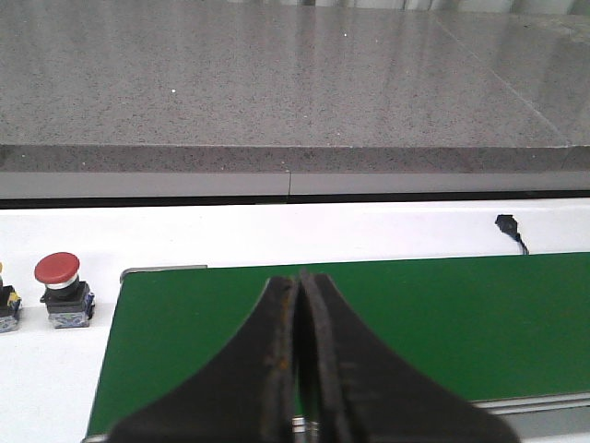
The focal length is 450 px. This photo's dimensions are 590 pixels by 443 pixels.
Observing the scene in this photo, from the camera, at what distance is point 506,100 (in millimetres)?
714

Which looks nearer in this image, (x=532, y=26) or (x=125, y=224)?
(x=125, y=224)

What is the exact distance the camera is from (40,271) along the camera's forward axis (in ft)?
1.360

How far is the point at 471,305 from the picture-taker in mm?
419

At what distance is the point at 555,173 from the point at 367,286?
1.304 ft

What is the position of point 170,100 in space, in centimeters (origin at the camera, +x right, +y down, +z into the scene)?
(-17.9, -14.3, 64.4)

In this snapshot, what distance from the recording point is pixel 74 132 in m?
0.559

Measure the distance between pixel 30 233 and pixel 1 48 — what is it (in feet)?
1.258

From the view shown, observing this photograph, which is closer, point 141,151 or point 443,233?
point 141,151

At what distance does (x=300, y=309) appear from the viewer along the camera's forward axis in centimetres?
10.7

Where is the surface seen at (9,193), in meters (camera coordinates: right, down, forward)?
(-0.367, -0.010, 0.586)

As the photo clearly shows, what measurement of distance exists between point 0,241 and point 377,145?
0.473m

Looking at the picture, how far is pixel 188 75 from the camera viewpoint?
0.713 meters

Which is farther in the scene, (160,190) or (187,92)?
(187,92)

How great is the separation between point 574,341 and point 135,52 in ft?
2.428

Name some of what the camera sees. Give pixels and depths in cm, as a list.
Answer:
- red button [61,287]: 41.8 cm
- white counter [276,236]: 57.6 cm
- green belt [442,314]: 40.8 cm

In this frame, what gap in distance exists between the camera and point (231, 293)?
16.31 inches

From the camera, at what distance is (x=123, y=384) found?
1.119 feet
